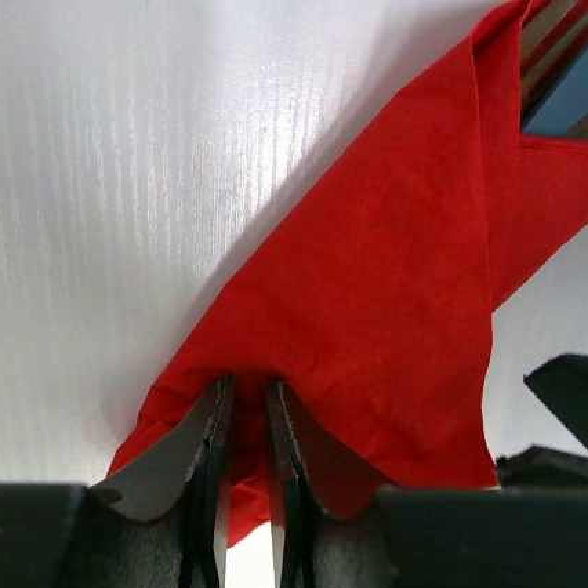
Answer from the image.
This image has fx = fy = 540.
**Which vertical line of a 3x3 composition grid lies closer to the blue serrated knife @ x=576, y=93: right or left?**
Right

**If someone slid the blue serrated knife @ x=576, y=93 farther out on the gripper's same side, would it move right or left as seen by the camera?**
Right

